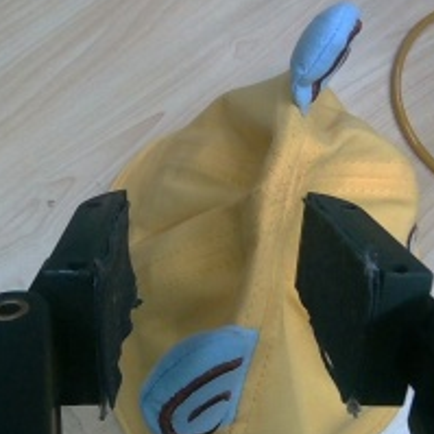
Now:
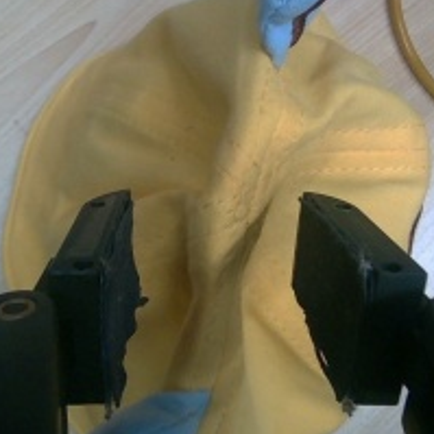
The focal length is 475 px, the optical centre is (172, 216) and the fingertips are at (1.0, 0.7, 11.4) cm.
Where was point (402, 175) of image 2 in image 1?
[397, 197]
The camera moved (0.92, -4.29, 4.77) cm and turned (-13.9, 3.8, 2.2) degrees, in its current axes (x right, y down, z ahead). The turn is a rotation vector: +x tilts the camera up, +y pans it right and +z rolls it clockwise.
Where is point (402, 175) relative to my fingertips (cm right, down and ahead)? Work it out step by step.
In image 1: (397, 197)
Lens distortion: small
Corrected for the turn = (397, 197) rotated by (13.9, -3.8, -2.2) degrees = (365, 72)
Parallax in y = 72 − 175 = -103 px
Pixels from centre = 72 − 216 = -144 px
Depth = (focal length × move down − pixels from centre × move ahead) / parallax = (475 × (-4.29) − (-144) × 4.77) / (-103) = (-2037.75 − (-686.88)) / (-103) = -1350.87 / (-103) = 13.1 cm
Right of the camera = (x − centre x) × depth / focal length = (402 − 172) × 13.1 / 475 = 6.3 cm
Down from the camera = (y − centre y) × depth / focal length = (175 − 216) × 13.1 / 475 = -1.1 cm
From the fingertips = (right, down, depth) − fingertips = (6.3, -1.1, 13.1) − (1.0, 0.7, 11.4) = (5.3, -1.8, 1.7) cm
Would closing now pinch that exact spot? no
